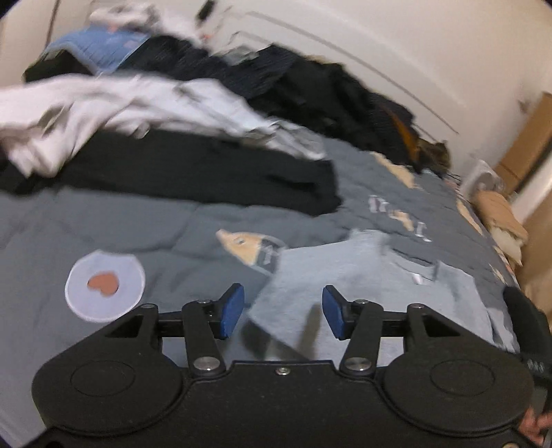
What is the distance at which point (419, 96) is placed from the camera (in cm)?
129.3

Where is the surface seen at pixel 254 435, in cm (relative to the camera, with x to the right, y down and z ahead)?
(-0.5, 4.0, 3.7)

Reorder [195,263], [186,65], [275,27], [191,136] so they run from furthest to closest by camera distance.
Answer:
[275,27] → [186,65] → [191,136] → [195,263]

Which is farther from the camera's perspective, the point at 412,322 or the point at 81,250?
the point at 81,250

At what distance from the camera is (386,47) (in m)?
1.157

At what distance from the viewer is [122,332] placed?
0.073m

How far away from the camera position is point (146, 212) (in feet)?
0.831

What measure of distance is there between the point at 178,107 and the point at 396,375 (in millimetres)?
466

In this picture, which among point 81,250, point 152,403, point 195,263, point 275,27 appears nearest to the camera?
point 152,403

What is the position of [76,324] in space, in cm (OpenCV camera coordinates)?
(-15.5, 7.2, 13.7)

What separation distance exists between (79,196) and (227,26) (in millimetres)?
1557

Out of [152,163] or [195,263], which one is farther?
[152,163]

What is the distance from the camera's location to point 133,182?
0.264 meters

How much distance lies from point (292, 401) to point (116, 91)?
49.6 cm

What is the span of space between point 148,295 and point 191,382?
0.171 metres

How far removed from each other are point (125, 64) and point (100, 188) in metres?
0.419

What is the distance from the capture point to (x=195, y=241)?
260 mm

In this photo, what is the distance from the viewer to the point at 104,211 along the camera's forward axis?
221 mm

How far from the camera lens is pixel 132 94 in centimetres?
34.9

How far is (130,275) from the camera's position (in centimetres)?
19.5

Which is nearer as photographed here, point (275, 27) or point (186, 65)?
point (186, 65)

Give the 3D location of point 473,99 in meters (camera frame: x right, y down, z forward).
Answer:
(1.285, -0.870, 1.220)

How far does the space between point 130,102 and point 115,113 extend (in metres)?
0.052
